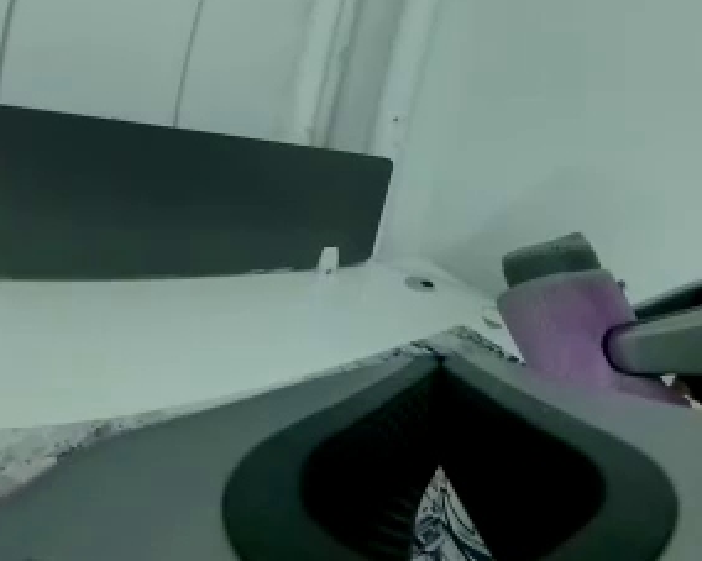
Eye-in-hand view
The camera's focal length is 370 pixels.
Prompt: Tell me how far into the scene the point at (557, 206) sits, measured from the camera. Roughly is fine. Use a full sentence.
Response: In this image, the depth of the point at (557, 206) is roughly 0.69 metres.

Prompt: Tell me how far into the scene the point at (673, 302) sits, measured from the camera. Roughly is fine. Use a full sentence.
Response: In this image, the depth of the point at (673, 302) is roughly 0.19 metres.

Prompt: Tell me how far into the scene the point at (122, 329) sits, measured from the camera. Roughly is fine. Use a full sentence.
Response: In this image, the depth of the point at (122, 329) is roughly 0.50 metres.

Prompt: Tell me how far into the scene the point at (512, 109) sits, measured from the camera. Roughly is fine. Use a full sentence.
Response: In this image, the depth of the point at (512, 109) is roughly 0.71 metres.

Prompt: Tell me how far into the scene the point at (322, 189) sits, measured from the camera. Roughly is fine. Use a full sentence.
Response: In this image, the depth of the point at (322, 189) is roughly 0.69 metres.

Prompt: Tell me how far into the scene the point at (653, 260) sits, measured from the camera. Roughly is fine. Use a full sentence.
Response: In this image, the depth of the point at (653, 260) is roughly 0.58 metres.

